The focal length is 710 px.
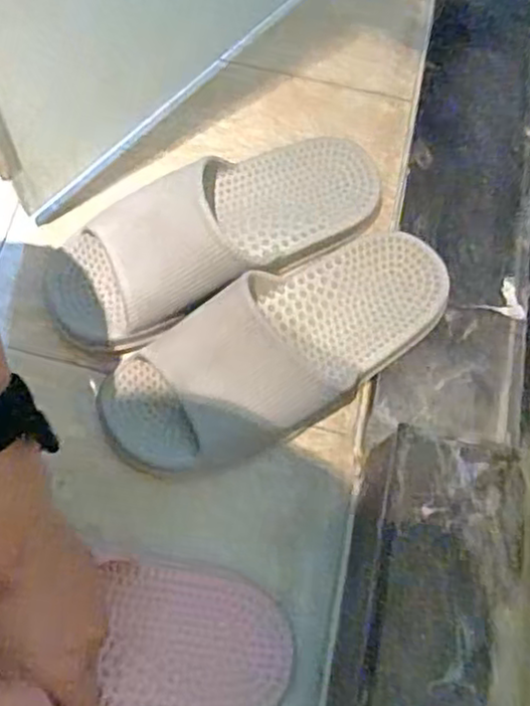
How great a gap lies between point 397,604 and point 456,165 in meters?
0.356

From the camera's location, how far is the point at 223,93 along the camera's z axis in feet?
1.960

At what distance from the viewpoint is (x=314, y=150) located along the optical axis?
565 millimetres

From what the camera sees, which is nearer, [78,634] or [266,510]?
[78,634]

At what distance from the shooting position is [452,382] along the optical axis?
53.5cm

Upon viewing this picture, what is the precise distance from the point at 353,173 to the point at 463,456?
0.244 metres

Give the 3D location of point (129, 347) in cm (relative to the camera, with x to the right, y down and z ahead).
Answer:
(-9.9, -0.7, 50.3)

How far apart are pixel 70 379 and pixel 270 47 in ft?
1.127

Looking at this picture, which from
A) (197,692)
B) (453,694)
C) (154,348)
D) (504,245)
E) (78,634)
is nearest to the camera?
(78,634)

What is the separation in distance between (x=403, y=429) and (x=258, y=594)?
0.145 m

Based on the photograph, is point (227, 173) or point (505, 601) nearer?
point (505, 601)

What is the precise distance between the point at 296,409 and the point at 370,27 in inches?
15.01

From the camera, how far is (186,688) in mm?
437

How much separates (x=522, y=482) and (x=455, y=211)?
0.245 m

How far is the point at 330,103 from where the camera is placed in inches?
23.85

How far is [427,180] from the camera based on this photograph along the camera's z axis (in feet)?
1.953

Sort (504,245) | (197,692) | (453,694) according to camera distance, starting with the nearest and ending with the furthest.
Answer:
1. (453,694)
2. (197,692)
3. (504,245)

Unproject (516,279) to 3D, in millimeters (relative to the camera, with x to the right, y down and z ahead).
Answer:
(186, -60, 557)

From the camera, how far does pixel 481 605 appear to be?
401 millimetres

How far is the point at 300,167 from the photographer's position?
558mm

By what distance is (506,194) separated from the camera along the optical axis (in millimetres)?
578

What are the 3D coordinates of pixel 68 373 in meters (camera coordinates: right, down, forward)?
(-0.146, 0.012, 0.514)

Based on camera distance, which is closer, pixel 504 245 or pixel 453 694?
pixel 453 694
